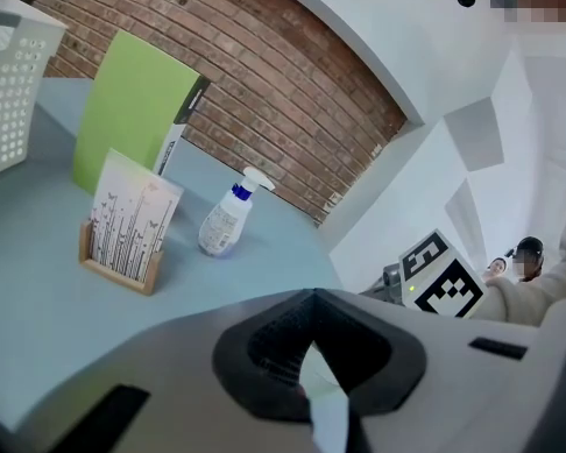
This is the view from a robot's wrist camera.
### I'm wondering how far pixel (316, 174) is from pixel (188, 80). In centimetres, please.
Looks like 64.5 cm.

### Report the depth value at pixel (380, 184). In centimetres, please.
63.9 cm or so.

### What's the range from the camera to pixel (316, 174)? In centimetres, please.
Around 74.1 cm.

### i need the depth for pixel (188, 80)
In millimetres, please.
Close to 155 mm.

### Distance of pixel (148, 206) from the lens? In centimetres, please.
It's about 16.8 cm away.

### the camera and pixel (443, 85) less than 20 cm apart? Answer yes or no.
no

